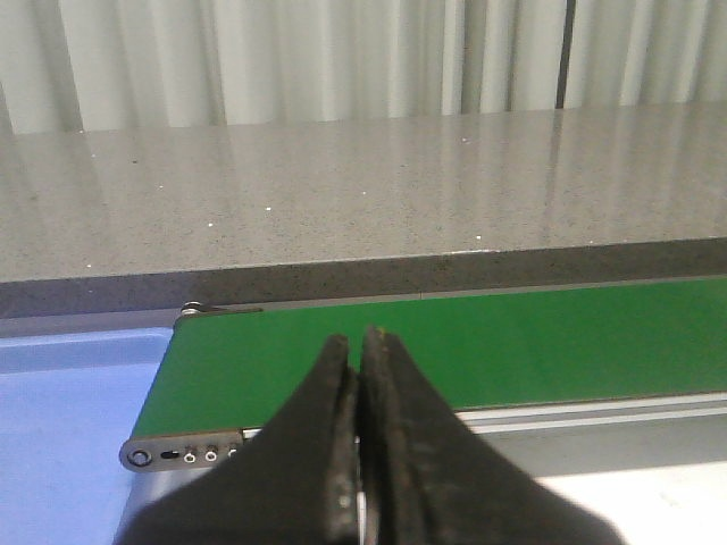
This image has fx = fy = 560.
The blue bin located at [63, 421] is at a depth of 48.6 centimeters.
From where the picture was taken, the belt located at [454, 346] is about 45.1 centimeters away.
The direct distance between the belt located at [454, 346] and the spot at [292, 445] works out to 39.2 centimeters.
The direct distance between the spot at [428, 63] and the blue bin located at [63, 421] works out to 92.5 centimeters.
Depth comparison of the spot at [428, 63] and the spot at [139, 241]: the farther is the spot at [428, 63].
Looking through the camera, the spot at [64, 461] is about 44.5 centimeters away.
